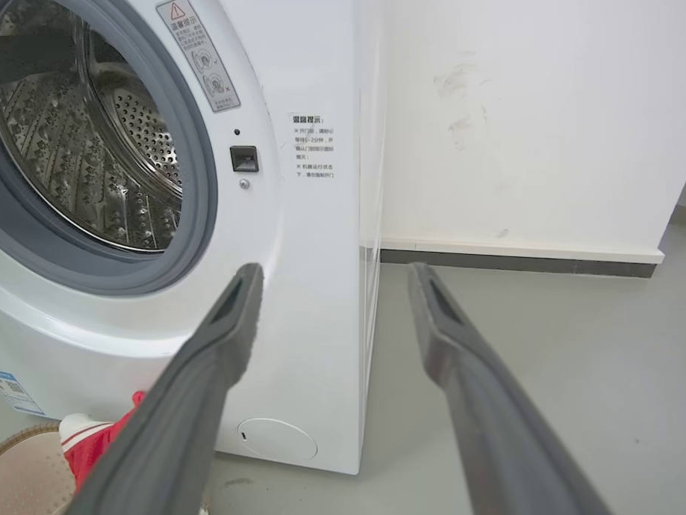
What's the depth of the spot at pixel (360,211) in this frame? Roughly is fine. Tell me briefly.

Roughly 308 mm.

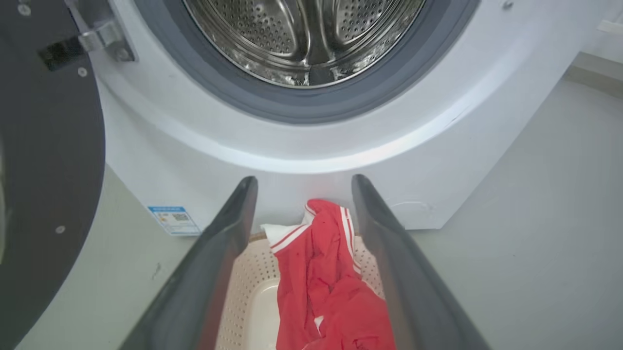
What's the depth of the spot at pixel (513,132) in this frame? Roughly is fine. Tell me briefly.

Roughly 333 mm.

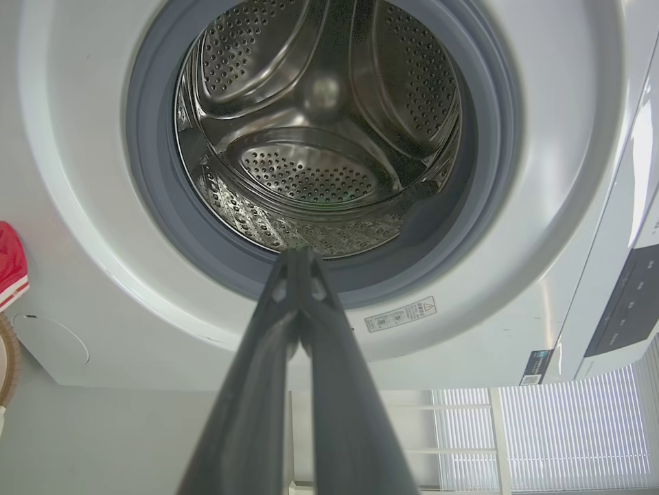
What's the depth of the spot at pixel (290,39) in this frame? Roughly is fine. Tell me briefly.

Roughly 579 mm.

